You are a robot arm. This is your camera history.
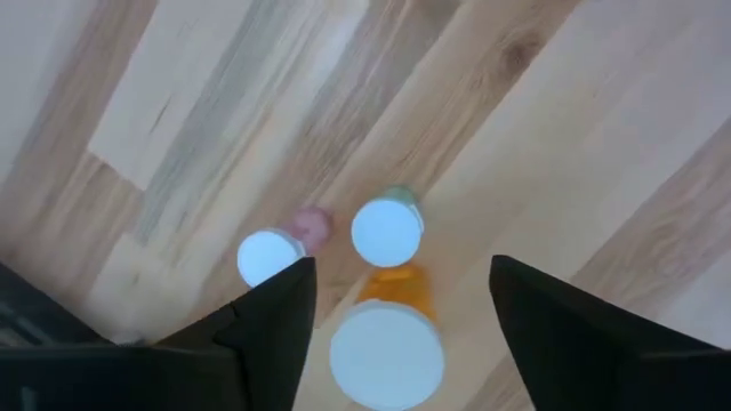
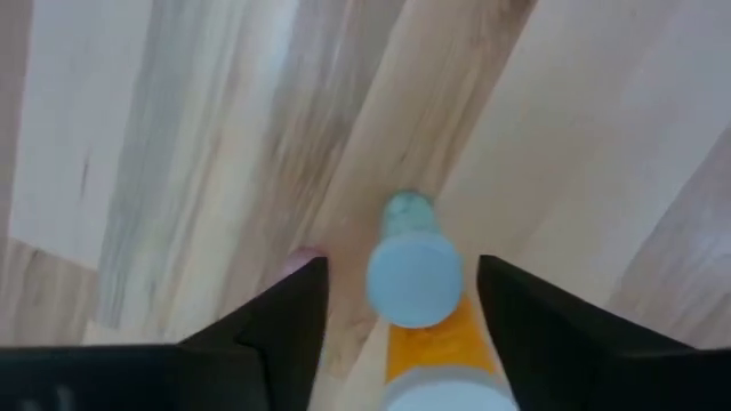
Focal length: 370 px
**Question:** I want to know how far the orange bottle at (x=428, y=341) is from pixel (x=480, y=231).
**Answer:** roughly 6 cm

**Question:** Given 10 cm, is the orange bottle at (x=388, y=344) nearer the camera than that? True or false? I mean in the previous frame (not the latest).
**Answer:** False

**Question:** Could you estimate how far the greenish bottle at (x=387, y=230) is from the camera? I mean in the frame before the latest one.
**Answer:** I'd say 14 cm.

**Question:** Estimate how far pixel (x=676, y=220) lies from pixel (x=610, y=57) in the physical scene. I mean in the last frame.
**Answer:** I'd say 7 cm.

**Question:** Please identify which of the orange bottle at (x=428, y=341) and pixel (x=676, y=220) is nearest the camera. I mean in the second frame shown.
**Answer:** The orange bottle at (x=428, y=341) is nearer.

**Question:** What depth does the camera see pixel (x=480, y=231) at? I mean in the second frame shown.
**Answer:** Looks like 16 cm.

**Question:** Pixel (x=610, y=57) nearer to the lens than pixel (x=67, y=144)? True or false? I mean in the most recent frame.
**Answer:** True

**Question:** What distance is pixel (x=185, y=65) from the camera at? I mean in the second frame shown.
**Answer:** About 14 cm from the camera.

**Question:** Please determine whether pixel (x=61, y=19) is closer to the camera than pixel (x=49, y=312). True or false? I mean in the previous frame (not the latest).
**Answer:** True

